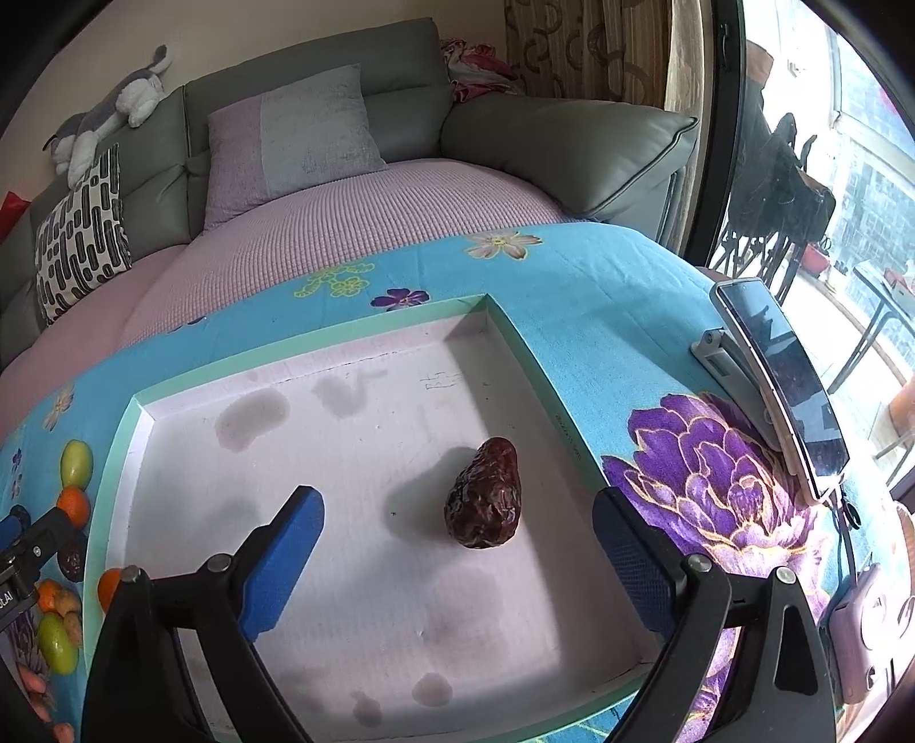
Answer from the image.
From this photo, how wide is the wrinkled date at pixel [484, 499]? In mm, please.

approx. 29 mm

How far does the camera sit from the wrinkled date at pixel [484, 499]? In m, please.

approx. 0.127 m

